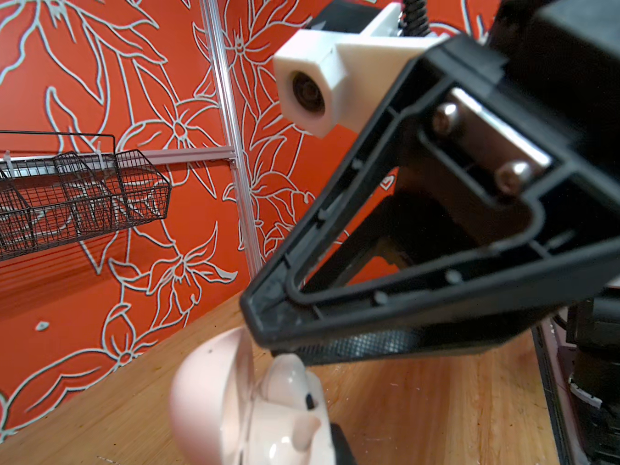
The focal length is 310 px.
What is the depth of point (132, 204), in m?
0.65
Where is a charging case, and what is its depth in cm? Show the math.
Pixel: (258, 444)
Endpoints: (185, 457), (329, 429)
Size in the image = sqrt((329 - 185)^2 + (457 - 429)^2) = 147 px
Physical size ≈ 3.4 cm
Distance = focal length * physical size / size in the image = 310 * 3.4 / 147 = 7.2 cm
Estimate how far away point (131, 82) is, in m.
0.67
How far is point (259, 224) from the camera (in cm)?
100.4
